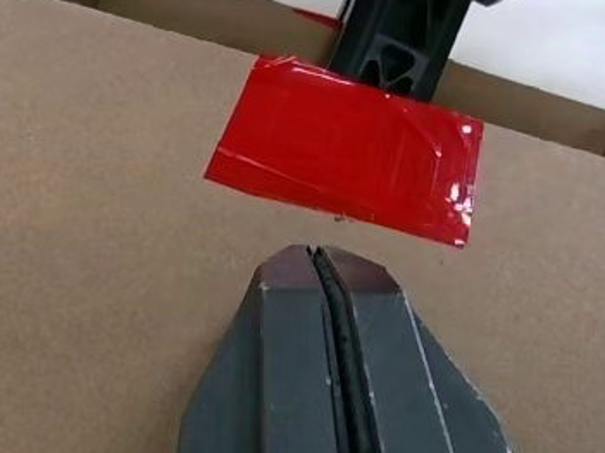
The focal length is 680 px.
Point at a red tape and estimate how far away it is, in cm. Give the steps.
Pixel: (316, 138)
Edges: (233, 113), (473, 193)
Apparent span = √((473 − 233)² + (193 − 113)²) = 253 px
True span ≈ 4.4 cm
Distance from the camera = focal length × true span / apparent span = 680 × 4.4 / 253 = 11.8 cm
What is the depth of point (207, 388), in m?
0.07
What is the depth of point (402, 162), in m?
0.12
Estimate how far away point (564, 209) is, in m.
0.12
